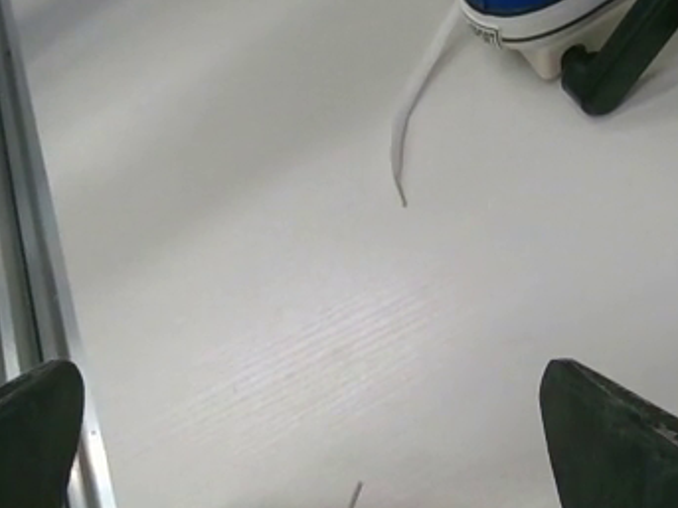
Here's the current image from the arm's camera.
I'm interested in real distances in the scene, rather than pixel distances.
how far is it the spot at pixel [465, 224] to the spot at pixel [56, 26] About 39.3 centimeters apart.
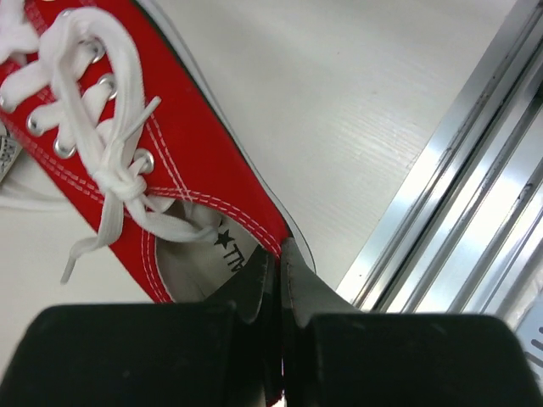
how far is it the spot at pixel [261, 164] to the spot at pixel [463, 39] About 19.6 centimeters apart.
